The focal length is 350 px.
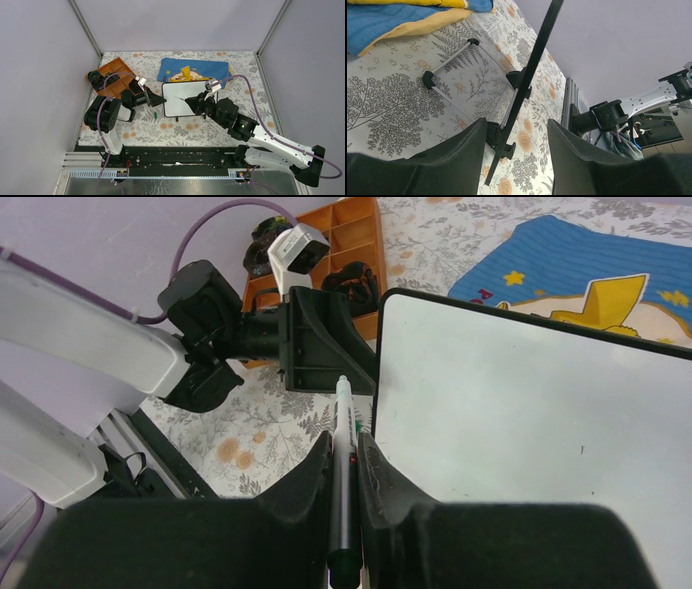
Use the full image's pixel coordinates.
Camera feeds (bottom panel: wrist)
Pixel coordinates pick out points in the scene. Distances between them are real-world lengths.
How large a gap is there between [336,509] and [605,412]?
22.5 centimetres

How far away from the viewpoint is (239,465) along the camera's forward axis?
0.52 metres

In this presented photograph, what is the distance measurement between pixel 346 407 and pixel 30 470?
0.35 meters

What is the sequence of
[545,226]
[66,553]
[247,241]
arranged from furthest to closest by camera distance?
[247,241], [545,226], [66,553]

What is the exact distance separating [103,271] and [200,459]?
36.2 cm

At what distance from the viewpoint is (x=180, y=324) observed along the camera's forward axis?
340 mm

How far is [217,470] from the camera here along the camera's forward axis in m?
0.53

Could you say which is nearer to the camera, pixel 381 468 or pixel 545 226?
pixel 381 468

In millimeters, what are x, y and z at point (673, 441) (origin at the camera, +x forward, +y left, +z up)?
(217, -201, -27)

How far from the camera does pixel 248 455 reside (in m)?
0.52

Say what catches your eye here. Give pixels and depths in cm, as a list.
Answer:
- marker (341, 442): 14.1 cm

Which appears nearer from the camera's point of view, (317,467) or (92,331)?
(317,467)

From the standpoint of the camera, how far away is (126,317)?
0.32 metres

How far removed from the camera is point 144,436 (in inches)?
25.12

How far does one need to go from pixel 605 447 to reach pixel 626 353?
6.9 cm

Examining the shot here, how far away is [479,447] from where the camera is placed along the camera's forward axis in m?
0.32

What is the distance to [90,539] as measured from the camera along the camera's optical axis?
3.2 centimetres

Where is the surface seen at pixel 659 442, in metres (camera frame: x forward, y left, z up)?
(0.222, -0.197, -0.028)
